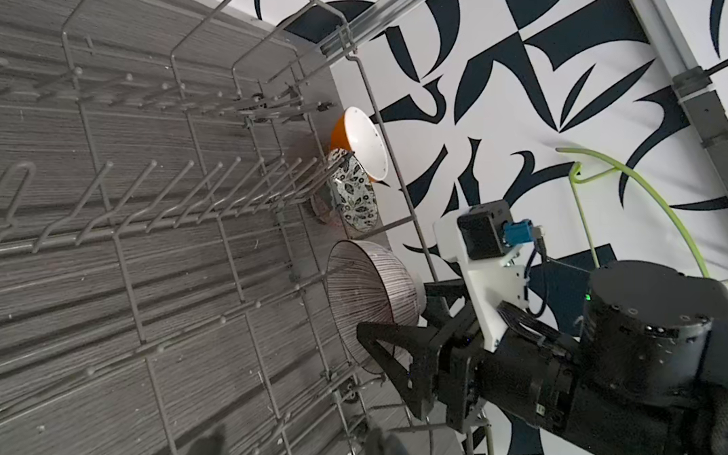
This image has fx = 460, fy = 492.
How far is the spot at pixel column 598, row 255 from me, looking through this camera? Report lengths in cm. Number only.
73
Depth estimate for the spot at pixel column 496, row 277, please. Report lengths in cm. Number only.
34
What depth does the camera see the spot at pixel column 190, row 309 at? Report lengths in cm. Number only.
40
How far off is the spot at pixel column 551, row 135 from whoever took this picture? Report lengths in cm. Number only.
74
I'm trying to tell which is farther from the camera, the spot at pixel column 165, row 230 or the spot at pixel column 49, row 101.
spot at pixel column 165, row 230
